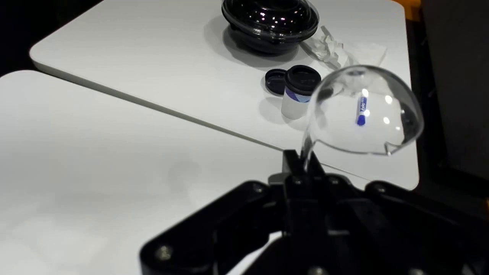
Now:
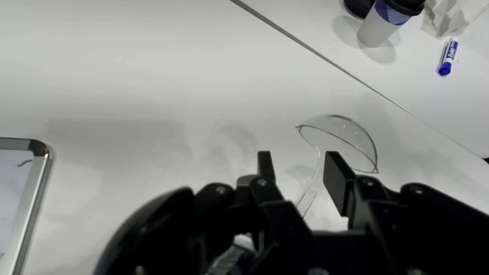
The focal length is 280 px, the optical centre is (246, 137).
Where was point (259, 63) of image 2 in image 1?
[202, 163]
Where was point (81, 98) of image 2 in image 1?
[51, 245]
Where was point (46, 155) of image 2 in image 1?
out of view
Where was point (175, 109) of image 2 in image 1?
[134, 230]
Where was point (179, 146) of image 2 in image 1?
hidden
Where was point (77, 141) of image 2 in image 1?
out of view
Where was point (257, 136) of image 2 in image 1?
hidden
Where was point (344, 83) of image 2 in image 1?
[277, 159]
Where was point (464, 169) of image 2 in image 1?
hidden
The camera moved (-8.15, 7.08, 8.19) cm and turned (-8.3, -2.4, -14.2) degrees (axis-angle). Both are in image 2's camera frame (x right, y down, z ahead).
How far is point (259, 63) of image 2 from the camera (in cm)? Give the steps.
Same point in image 1: (202, 163)
Lens distortion: small
Corrected for the turn = (202, 163) rotated by (8.3, 2.4, 14.2) degrees = (214, 113)
Shift in y = 113 - 63 = 50 px
Pixels from centre = 113 - 137 = -24 px
Depth = (focal length * move down - pixels from centre * move ahead) / shift = (280 * 7.08 - (-24) * 8.19) / 50 = (1982.4 - (-196.56)) / 50 = 2178.96 / 50 = 43.6 cm
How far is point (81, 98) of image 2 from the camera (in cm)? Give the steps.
Same point in image 1: (51, 245)
Lens distortion: small
Corrected for the turn = (51, 245) rotated by (8.3, 2.4, 14.2) degrees = (59, 153)
Shift in y = 153 - 98 = 55 px
Pixels from centre = 153 - 137 = 16 px
Depth = (focal length * move down - pixels from centre * move ahead) / shift = (280 * 7.08 - 16 * 8.19) / 55 = (1982.4 - 131.04) / 55 = 1851.36 / 55 = 33.7 cm
